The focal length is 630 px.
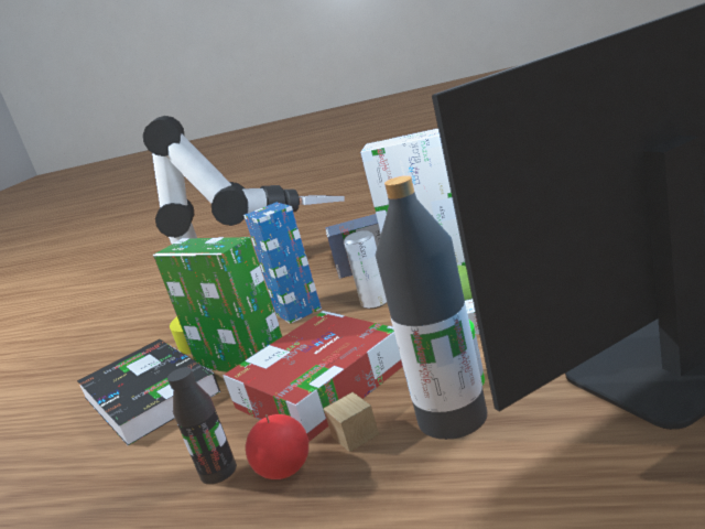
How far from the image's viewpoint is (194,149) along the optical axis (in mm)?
1345

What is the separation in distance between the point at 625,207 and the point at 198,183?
903 mm

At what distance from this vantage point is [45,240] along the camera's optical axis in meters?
2.422

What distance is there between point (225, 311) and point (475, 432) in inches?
16.99

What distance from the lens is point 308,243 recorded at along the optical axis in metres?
1.587

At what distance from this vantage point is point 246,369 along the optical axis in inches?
36.11

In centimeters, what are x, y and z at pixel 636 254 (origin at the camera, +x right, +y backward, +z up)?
(31.2, -69.9, 1.2)

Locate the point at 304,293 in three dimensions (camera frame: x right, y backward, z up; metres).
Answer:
(-0.088, -1.171, -0.054)

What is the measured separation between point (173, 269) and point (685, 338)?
28.66 inches

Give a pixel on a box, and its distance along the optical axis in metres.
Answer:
(219,299), 0.977 metres

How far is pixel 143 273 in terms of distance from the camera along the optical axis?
169.7cm

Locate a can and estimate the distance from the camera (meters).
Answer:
(365,269), 1.108 meters

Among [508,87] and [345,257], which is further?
[345,257]

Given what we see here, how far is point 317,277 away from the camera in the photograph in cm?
135.4

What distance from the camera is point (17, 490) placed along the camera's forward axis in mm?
884

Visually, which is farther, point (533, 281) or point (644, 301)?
point (644, 301)

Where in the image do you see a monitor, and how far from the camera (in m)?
[588,217], 0.653 m

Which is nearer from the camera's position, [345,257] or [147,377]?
[147,377]

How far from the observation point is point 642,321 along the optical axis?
729mm

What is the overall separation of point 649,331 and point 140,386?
2.479 ft
